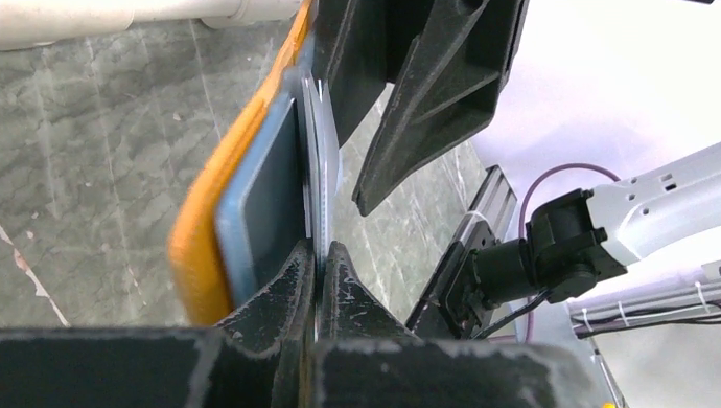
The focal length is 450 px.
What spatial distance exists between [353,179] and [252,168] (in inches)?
11.32

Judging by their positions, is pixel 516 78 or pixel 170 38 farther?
pixel 516 78

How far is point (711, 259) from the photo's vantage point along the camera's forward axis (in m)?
0.702

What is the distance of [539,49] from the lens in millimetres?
655

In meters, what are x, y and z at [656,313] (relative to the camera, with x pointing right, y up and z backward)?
(0.454, -0.167, -0.704)

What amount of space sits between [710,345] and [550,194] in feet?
1.671

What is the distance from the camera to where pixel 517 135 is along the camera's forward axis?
722 mm

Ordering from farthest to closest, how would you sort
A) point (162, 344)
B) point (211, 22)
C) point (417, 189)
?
point (417, 189) → point (211, 22) → point (162, 344)

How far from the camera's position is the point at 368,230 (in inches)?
15.39

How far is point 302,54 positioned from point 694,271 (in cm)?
78.4

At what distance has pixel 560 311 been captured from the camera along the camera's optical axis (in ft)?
2.434

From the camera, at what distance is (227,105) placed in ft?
1.015

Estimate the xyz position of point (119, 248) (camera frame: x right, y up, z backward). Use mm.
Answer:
(-118, -22, -216)

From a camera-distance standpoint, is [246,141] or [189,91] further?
[189,91]

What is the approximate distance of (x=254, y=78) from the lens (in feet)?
1.125

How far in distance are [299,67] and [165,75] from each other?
16.6 cm

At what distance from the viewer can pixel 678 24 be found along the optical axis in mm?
574

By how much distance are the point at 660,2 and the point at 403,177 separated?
0.587 metres

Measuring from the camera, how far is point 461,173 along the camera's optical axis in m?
0.617

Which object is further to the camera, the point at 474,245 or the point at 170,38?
the point at 474,245

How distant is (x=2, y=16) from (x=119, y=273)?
117 mm

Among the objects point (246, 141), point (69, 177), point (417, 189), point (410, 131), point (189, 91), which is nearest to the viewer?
point (246, 141)

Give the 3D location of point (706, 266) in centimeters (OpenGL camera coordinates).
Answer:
(52.9, -9.5, -70.3)
